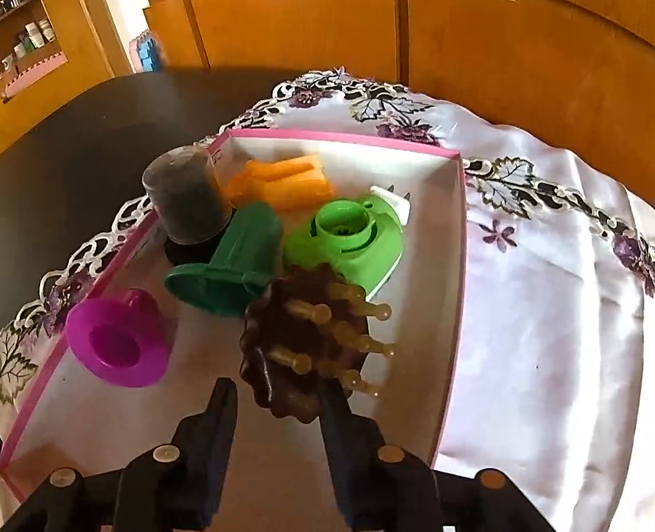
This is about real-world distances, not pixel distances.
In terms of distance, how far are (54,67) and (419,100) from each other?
6.144ft

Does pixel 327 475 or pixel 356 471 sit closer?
pixel 356 471

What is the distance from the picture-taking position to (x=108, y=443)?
0.137m

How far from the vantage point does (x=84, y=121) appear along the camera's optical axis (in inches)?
18.68

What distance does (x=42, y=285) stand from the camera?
217 millimetres

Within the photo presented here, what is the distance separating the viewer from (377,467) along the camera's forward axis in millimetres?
73

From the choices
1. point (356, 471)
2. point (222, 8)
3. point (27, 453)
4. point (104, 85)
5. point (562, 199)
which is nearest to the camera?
point (356, 471)

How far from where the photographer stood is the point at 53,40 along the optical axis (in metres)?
1.487

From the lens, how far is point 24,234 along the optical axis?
0.273 m

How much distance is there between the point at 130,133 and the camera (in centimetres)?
38.7

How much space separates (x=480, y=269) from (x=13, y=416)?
1.057 feet

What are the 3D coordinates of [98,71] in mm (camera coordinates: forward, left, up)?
(1337, 1154, 1086)

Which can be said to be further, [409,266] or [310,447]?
[409,266]

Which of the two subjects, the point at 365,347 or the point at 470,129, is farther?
the point at 470,129

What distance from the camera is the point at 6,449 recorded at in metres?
0.104

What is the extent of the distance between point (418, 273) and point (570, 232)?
144 mm

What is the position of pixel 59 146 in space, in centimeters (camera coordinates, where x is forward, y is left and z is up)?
(42.0, 42.6, 21.1)

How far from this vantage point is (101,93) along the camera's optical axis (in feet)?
1.913

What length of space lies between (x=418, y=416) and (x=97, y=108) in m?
0.704

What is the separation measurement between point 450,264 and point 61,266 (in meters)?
0.298

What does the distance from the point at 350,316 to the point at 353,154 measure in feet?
0.526

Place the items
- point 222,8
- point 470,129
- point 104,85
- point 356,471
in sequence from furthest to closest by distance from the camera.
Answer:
point 104,85 → point 222,8 → point 470,129 → point 356,471

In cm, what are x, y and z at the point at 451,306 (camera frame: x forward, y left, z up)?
(16.2, -6.1, -1.9)
